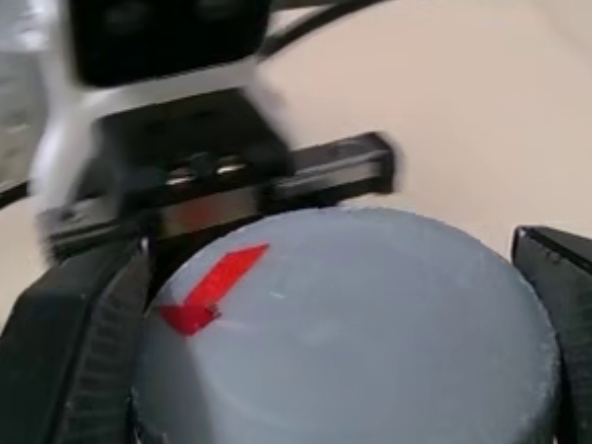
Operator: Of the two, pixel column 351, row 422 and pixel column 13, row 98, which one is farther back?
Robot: pixel column 13, row 98
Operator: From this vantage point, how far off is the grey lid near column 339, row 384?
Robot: 3.2 in
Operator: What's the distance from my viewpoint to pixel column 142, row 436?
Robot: 3.2 in
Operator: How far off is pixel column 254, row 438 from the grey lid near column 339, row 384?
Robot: 0.4 in
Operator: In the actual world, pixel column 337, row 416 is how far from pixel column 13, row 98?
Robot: 7.1 in
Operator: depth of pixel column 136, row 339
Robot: 3.5 in
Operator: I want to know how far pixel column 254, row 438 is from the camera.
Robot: 3.1 in
